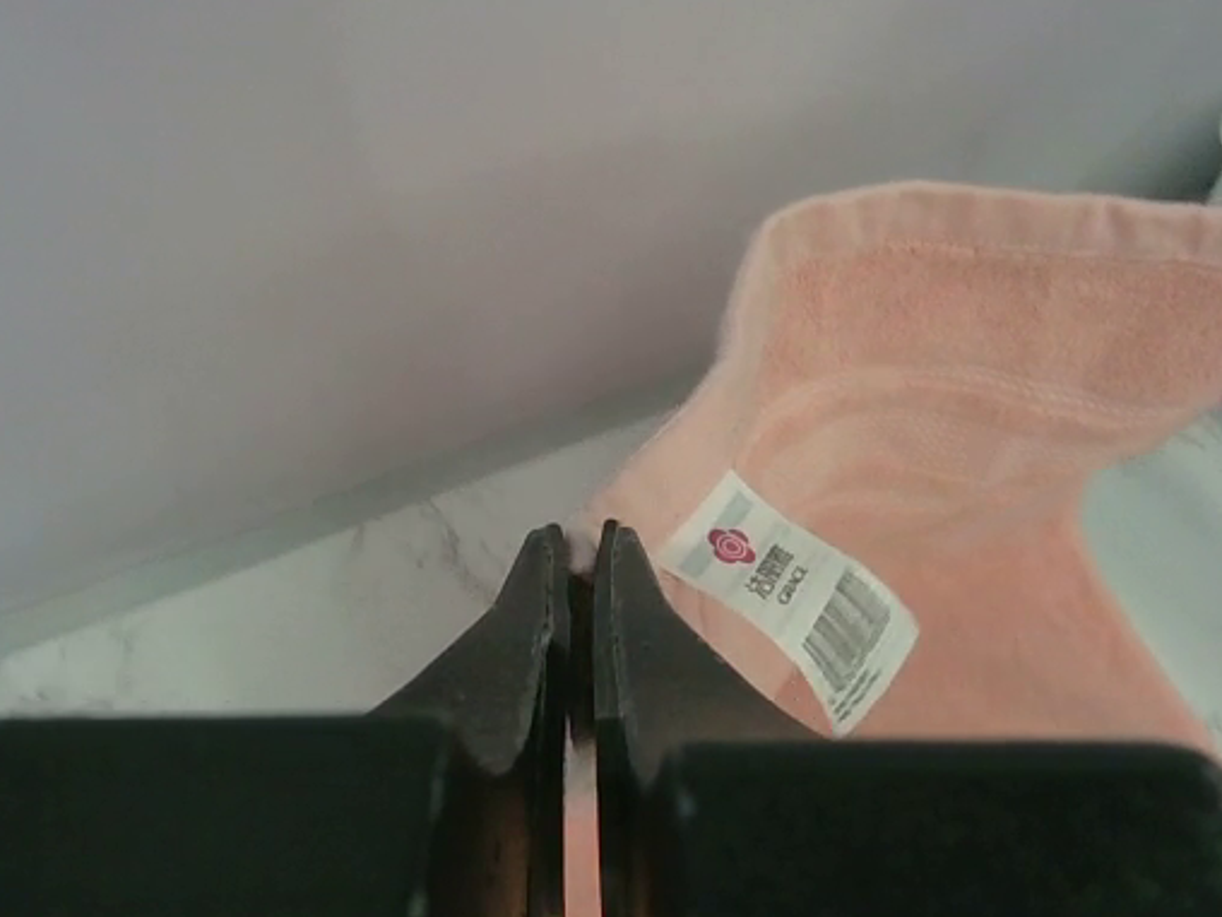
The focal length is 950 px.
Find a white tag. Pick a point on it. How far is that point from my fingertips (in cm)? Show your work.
Where the fingertips would meet: at (585, 552), depth ≈ 14.9 cm
White tag: at (804, 593), depth ≈ 17.3 cm
Ahead = object depth − fingertip depth = 17.3 − 14.9 = 2.4 cm
Right of the fingertips ≈ 4.0 cm
Down from the fingertips ≈ 1.1 cm
Distance = √(ahead² + right² + down²) = √(2.4² + 4.0² + 1.1²) = 4.8 cm
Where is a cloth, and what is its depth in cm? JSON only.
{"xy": [944, 352], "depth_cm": 25.9}
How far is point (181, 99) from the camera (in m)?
0.23
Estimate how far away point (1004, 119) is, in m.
0.43
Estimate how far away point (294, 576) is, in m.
0.38
